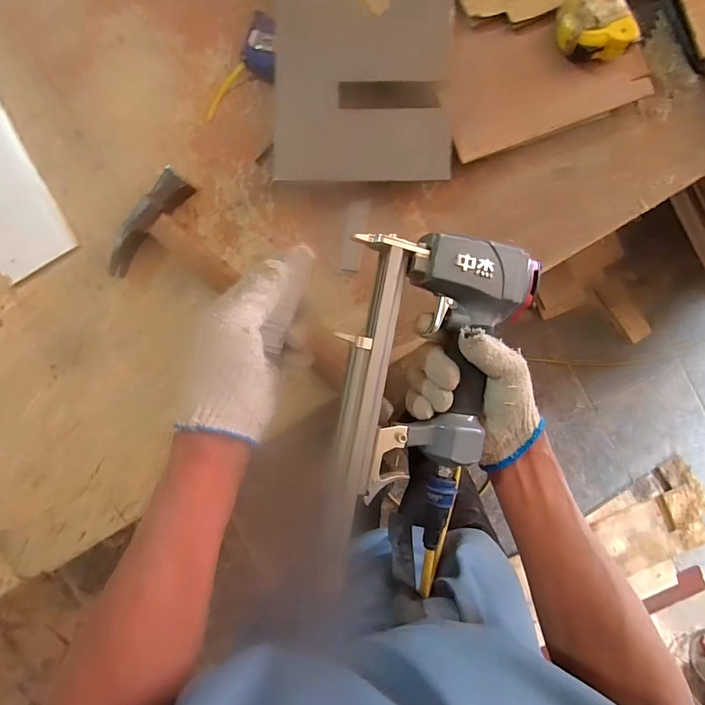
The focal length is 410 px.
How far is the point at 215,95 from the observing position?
1.675 ft

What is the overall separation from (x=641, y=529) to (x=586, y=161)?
51.99 inches

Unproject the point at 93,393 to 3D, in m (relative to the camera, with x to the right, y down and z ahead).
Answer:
(-0.332, 0.053, 0.545)

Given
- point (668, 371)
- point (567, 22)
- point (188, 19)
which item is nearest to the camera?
point (567, 22)

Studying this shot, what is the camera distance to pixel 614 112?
0.47 meters

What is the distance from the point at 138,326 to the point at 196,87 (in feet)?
1.00

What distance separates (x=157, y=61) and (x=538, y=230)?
0.51 m

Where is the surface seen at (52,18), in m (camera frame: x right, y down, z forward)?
(-0.367, -0.410, 0.519)

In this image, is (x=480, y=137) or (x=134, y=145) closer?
(x=480, y=137)

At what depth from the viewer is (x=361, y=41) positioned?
0.46 metres

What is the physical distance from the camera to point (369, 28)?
45.3cm

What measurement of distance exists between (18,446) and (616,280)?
1.43m

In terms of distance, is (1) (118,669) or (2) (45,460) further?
(2) (45,460)

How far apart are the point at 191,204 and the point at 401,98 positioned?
282 mm

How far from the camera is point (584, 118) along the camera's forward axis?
0.47 m

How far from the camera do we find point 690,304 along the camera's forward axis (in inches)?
46.05

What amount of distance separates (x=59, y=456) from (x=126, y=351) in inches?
6.12

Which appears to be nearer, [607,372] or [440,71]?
[440,71]

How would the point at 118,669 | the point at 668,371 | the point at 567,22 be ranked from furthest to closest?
the point at 668,371, the point at 567,22, the point at 118,669

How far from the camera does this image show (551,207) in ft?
1.61

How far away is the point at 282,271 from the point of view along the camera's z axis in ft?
1.07

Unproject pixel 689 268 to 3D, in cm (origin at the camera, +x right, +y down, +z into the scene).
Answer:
(94.2, -23.3, 112.1)

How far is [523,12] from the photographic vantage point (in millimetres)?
446
